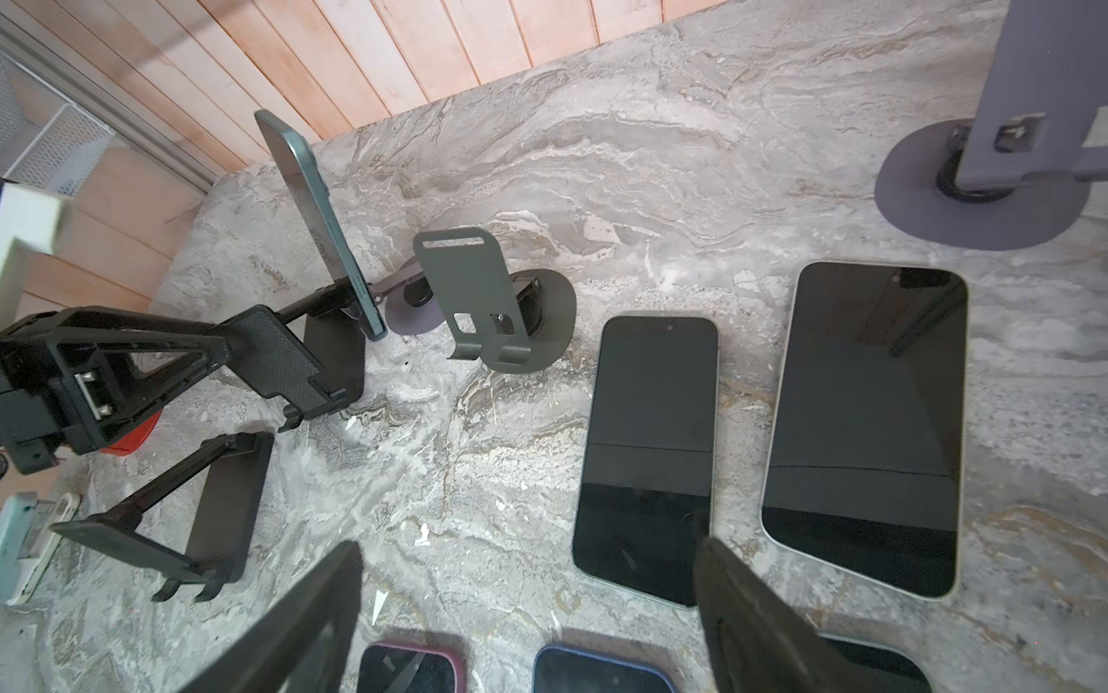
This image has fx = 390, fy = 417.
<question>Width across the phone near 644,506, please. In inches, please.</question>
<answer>3 inches</answer>
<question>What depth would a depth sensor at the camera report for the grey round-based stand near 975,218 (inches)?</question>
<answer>8 inches</answer>
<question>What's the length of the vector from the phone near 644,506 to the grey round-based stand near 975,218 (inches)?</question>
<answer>9 inches</answer>
